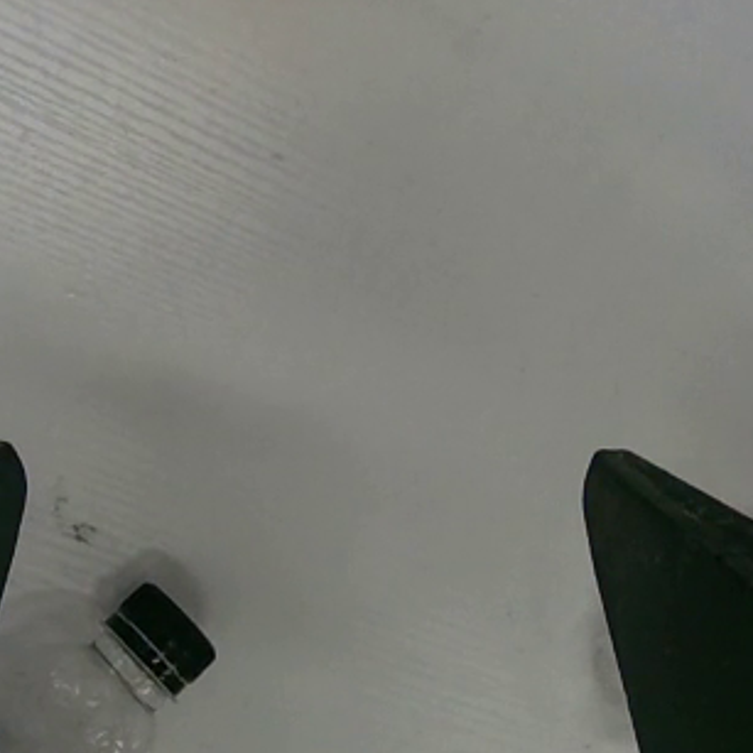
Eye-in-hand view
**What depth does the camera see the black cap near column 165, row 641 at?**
About 278 mm.

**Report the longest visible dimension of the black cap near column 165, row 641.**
About 30 mm.

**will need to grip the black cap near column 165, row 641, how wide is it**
About 18 mm.

